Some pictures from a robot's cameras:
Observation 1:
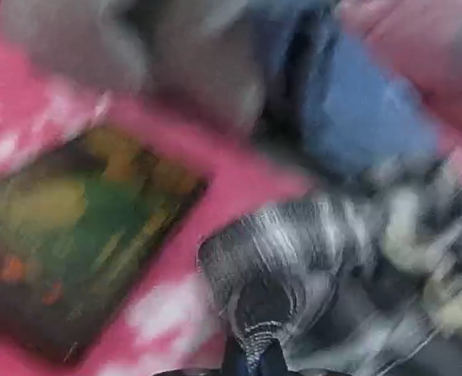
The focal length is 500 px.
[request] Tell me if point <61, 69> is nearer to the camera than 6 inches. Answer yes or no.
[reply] No.
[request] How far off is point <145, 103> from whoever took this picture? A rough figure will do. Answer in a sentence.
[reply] The camera is 12 inches from point <145, 103>.
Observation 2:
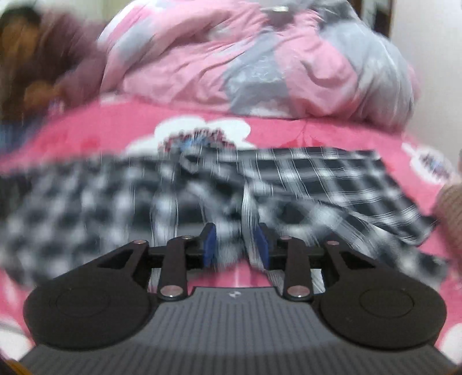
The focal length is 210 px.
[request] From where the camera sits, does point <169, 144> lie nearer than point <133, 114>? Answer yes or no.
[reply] Yes.
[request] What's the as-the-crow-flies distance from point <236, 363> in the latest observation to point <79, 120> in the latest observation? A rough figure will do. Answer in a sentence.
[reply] I get 17 inches.
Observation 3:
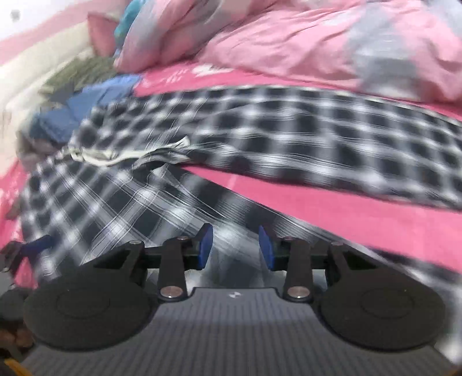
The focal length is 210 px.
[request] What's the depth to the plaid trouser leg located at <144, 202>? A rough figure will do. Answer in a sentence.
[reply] I'd say 8 inches.
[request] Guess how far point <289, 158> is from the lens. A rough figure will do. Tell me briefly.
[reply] Approximately 9 inches.
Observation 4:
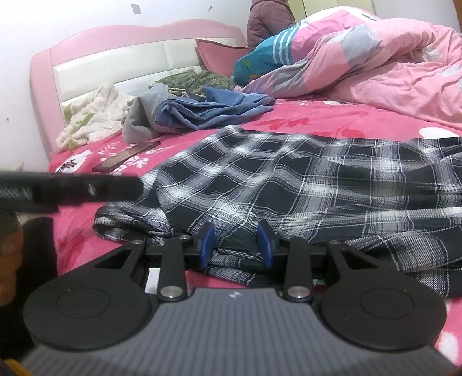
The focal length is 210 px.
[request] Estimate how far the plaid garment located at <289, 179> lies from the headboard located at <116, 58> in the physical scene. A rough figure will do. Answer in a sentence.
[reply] I get 46 inches.
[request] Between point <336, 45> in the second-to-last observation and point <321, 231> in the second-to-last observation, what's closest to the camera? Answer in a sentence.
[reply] Pretty sure it's point <321, 231> in the second-to-last observation.
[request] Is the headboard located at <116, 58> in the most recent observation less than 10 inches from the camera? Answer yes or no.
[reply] No.
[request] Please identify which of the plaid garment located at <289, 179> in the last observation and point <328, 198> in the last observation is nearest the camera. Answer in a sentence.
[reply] It's point <328, 198> in the last observation.
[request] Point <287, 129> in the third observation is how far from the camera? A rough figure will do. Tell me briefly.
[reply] 11 inches or so.
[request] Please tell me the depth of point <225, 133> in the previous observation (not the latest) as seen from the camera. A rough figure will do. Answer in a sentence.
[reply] The depth is 11 inches.
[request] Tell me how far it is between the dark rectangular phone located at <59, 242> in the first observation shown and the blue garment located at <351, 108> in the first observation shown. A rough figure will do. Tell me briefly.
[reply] Straight line: 10 inches.
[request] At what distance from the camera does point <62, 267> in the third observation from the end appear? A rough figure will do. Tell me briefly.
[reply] 5 inches, roughly.
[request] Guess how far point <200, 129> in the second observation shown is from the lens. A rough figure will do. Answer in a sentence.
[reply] Point <200, 129> in the second observation shown sits about 13 inches away.
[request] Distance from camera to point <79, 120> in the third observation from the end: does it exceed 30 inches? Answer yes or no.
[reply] No.
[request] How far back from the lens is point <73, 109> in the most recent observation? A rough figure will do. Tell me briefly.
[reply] Around 28 inches.
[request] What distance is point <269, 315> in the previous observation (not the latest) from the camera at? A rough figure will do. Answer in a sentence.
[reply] It's roughly 2 inches from the lens.
